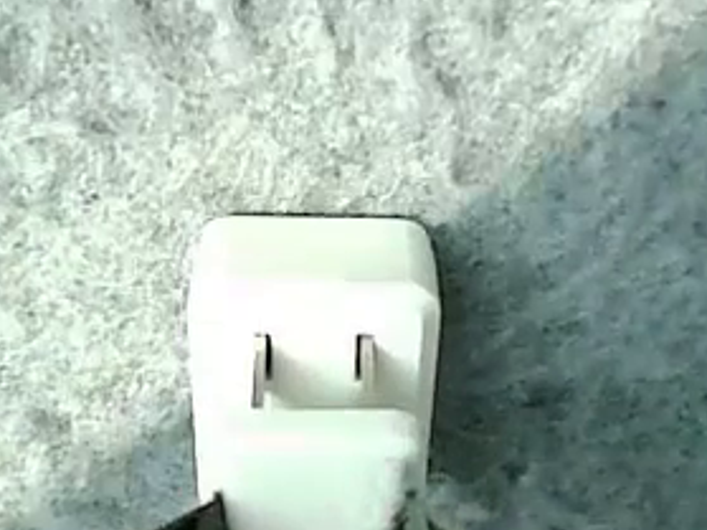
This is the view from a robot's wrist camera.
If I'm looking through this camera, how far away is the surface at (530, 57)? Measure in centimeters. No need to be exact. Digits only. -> 12
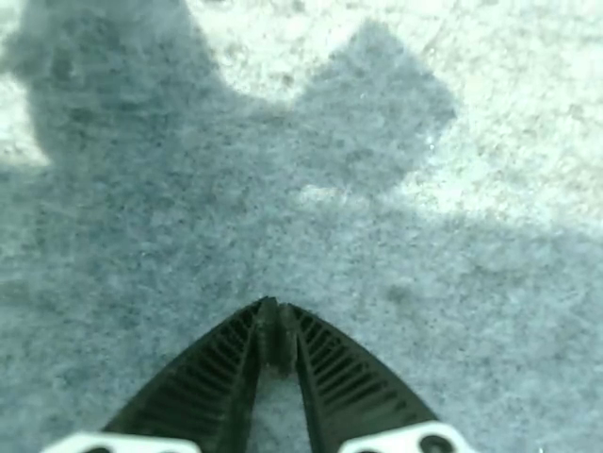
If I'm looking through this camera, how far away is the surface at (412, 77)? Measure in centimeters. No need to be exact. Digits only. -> 12
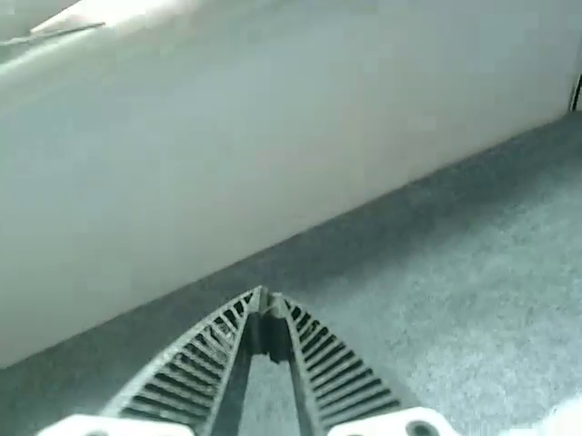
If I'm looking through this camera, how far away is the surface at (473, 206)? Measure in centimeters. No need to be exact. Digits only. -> 43
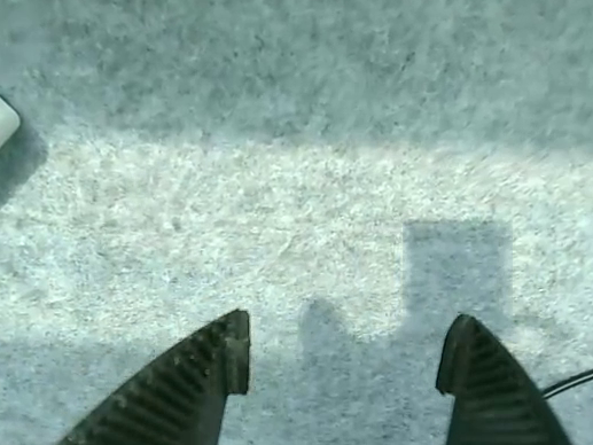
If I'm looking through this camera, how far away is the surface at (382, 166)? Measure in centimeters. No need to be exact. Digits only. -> 17
